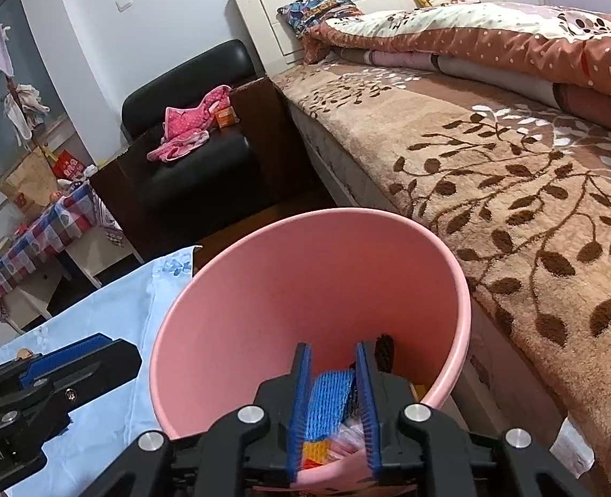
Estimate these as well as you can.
Prompt: From where this photo was taken, how far away is pixel (190, 140) in cm?
Response: 136.9

Prompt: Which of these is closer to the viewer: pixel (393, 88) or pixel (252, 264)?
Response: pixel (252, 264)

Prompt: How far apart are pixel (190, 140) and pixel (422, 467) in real space, point to point in cm?
Response: 152.0

Prompt: Which would the camera see as farther away: pixel (475, 301) or pixel (394, 6)?
Response: pixel (394, 6)

